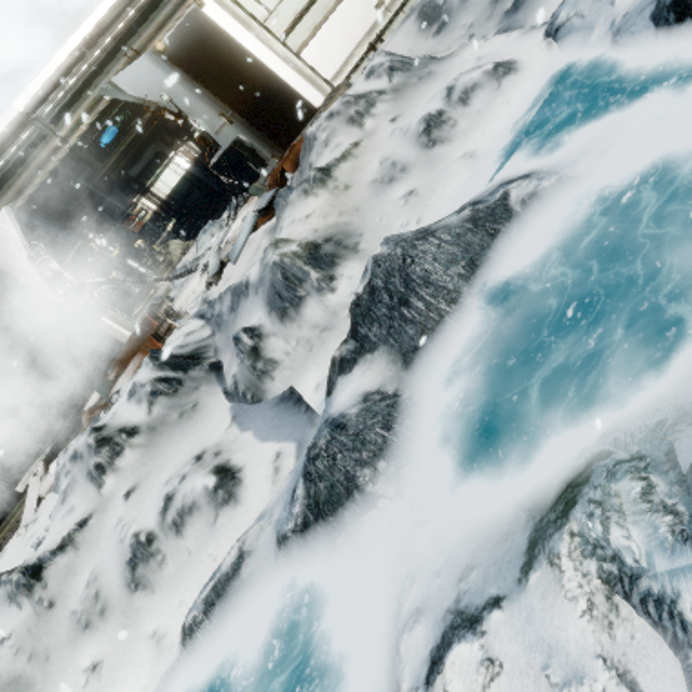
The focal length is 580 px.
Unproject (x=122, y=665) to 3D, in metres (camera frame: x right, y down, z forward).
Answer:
(-1.70, 2.42, 5.13)

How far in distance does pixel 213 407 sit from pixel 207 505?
1314 mm

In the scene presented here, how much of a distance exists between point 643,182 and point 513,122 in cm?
224

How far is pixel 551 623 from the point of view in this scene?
6.99 feet

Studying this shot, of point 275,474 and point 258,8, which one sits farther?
point 258,8

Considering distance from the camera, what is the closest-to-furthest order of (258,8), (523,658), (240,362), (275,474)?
(523,658), (275,474), (240,362), (258,8)

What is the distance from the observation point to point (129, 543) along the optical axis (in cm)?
551

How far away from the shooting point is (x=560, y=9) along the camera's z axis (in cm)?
551

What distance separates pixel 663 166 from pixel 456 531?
97.6 inches

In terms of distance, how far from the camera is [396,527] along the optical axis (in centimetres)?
346

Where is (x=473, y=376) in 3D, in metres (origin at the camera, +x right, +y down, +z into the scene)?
(0.85, 0.18, 3.84)

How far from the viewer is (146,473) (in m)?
6.20

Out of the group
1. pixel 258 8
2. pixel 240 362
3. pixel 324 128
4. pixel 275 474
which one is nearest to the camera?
pixel 275 474

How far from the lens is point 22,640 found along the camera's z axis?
19.4ft

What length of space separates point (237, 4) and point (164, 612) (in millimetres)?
9149

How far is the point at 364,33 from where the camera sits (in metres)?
10.0

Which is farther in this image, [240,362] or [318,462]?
[240,362]

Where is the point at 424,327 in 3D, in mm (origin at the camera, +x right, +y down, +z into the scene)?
(575, -153, 4175)

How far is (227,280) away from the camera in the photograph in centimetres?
867

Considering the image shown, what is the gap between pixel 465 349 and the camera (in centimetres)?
398

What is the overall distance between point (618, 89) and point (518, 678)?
14.0ft

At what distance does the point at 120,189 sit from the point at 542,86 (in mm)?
14828

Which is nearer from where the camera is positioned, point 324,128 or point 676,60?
point 676,60
